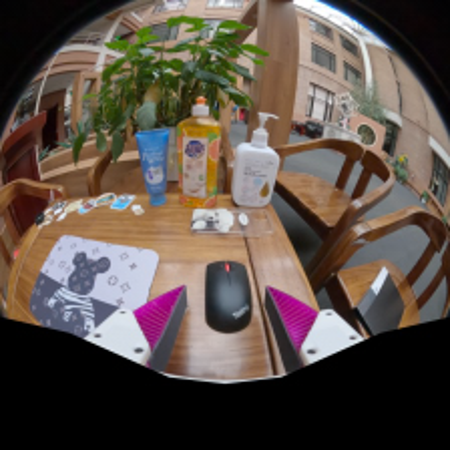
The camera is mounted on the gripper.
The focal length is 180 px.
What's the camera depth reading for the small black mouse seen at (228, 294)? Answer in mm.
Looks like 190 mm.

Would the small black mouse seen at (228, 294) make it through a 40 mm-wide passage? Answer yes or no.
no

what is distance between the small black mouse seen at (228, 294) and the leafy plant seen at (147, 87)
Answer in mm.
About 788 mm apart.

Work out how far the leafy plant seen at (147, 87) is from the camera's viewpoint. Answer in mm.
Looks like 498 mm.

